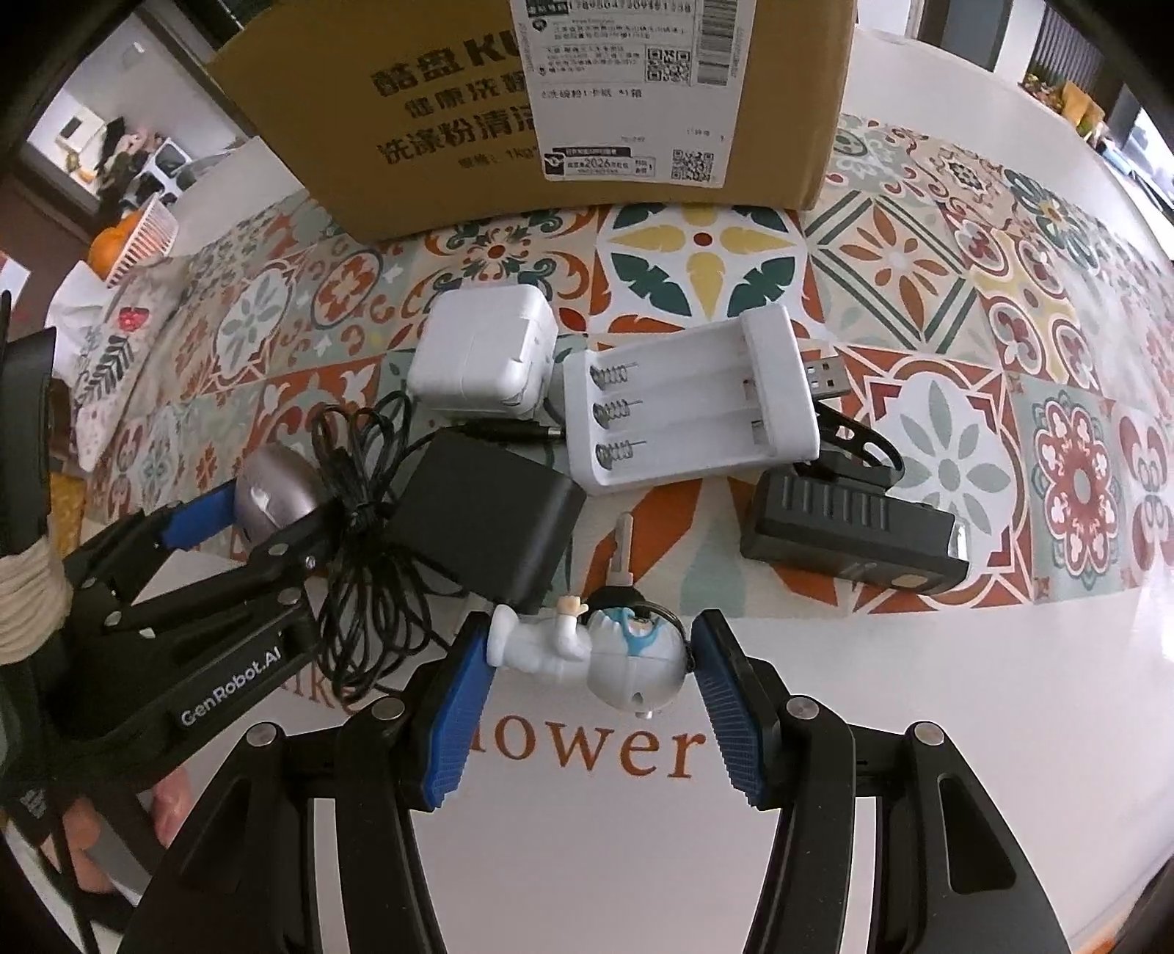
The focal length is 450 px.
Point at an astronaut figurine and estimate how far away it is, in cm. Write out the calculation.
Location: (629, 660)
Edge pixels: (493, 614), (684, 679)
Span in pixels = √((684 - 493)² + (679 - 614)²) = 202 px
Actual span ≈ 4.9 cm
Distance from the camera = focal length × actual span / span in pixels = 450 × 4.9 / 202 = 10.9 cm
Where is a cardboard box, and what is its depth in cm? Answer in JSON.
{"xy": [376, 150], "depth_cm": 13.0}
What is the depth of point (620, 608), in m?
0.109
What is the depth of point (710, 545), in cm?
14.1
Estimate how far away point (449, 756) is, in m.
0.069
